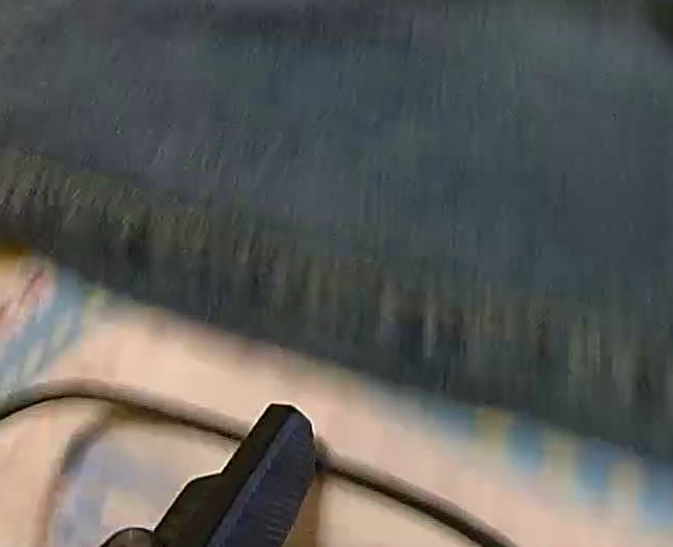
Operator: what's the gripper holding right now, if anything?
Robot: it doesn't look like the gripper is holding anything that can be seen here.
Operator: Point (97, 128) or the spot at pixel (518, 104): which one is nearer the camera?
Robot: The spot at pixel (518, 104)
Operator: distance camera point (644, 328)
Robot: 10.6 cm
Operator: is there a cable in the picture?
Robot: yes, a dark cable runs across the lower part of the picture.
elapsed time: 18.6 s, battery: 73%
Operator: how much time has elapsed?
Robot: 18.6 seconds
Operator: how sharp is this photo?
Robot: it's pretty blurry, with streaky motion blur over much of the dark fabric.
